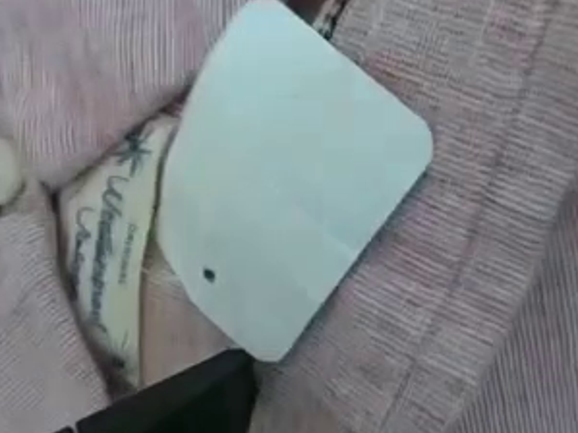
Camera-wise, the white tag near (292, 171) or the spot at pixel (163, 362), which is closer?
white tag near (292, 171)
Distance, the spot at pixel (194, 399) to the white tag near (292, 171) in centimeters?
3.5
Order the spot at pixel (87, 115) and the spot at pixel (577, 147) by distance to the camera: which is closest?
spot at pixel (577, 147)
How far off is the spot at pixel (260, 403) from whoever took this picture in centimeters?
10.5
